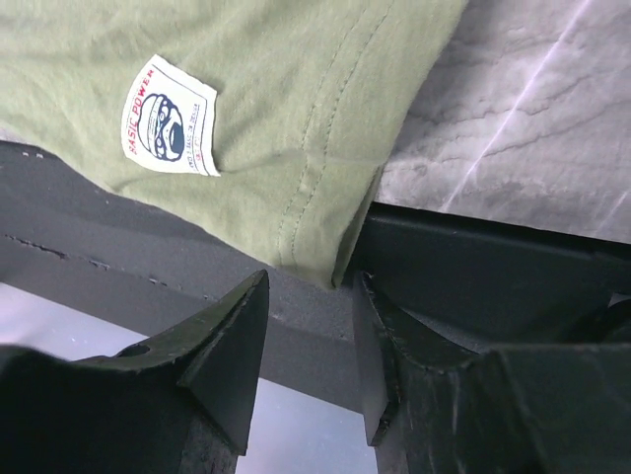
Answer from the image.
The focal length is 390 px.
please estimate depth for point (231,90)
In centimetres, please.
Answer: ~12.0 centimeters.
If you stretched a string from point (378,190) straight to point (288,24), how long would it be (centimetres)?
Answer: ~5.5 centimeters.
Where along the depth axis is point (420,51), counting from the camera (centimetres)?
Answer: ~9.4 centimeters.
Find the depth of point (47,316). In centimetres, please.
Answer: ~29.9 centimeters.
